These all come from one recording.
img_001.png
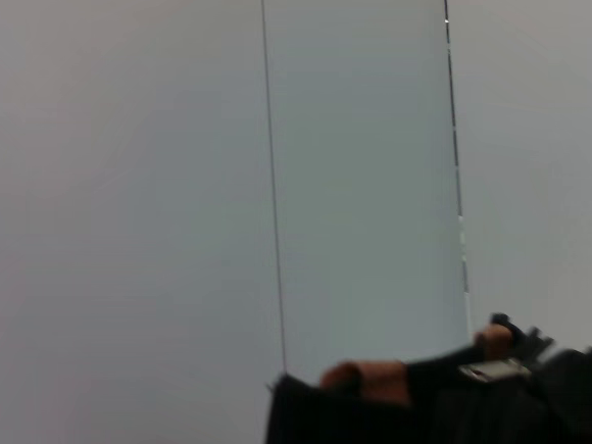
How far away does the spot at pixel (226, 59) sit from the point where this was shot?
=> Approx. 22.0 inches.
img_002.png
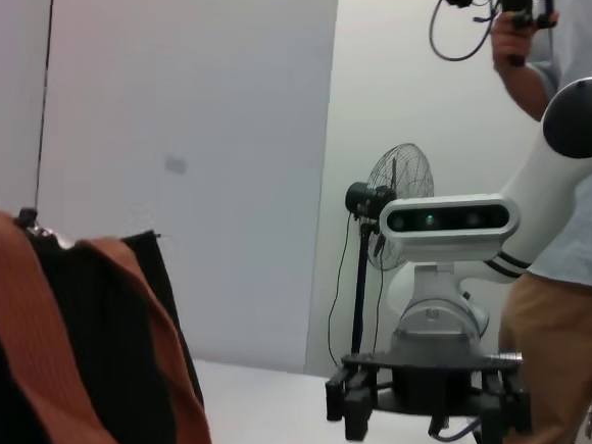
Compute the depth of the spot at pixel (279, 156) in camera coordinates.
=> Approx. 33.1 inches.
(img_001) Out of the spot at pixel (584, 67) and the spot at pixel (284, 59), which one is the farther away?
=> The spot at pixel (584, 67).
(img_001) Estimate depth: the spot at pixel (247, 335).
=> Approx. 21.8 inches.
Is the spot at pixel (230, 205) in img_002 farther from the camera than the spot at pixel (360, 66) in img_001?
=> Yes.
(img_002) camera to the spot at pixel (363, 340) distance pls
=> Approx. 85.5 inches.
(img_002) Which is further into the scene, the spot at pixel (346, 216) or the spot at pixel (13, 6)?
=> The spot at pixel (346, 216).
